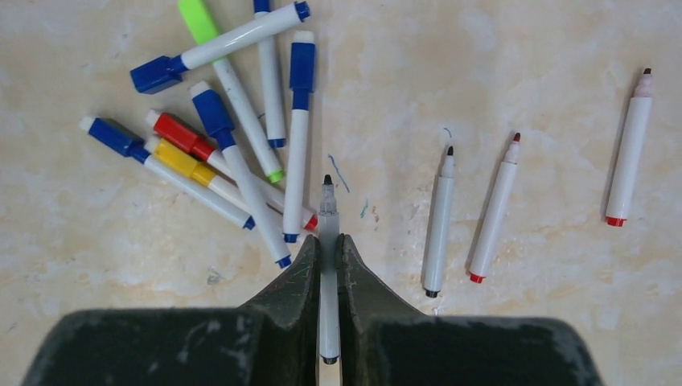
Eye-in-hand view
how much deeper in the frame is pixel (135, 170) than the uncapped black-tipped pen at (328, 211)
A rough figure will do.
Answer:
~67 mm
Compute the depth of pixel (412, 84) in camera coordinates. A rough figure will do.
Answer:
~194 mm
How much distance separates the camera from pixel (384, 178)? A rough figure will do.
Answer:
~202 mm
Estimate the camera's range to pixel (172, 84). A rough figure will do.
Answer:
~194 mm
